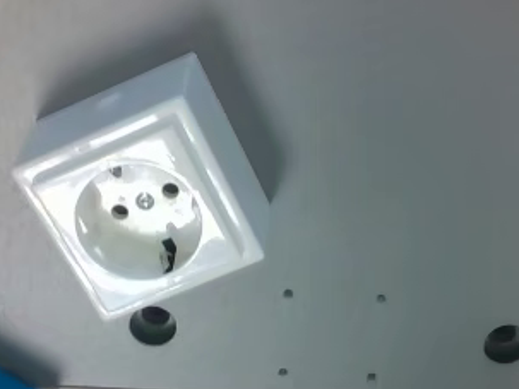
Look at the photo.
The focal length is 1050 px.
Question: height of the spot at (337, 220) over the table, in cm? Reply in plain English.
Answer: Measured up from the table, the spot at (337, 220) is at 0.0 centimetres.

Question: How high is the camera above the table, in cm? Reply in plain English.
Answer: The camera is 35.4 centimetres above the table.

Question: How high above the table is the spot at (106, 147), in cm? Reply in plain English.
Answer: Measured up from the table, the spot at (106, 147) is at 4.8 centimetres.

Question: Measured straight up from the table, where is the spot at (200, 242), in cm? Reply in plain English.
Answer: Relative to the table, the height of the spot at (200, 242) is 5.1 centimetres.

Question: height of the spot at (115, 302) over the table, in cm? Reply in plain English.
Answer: The spot at (115, 302) is 5.0 centimetres above the table.

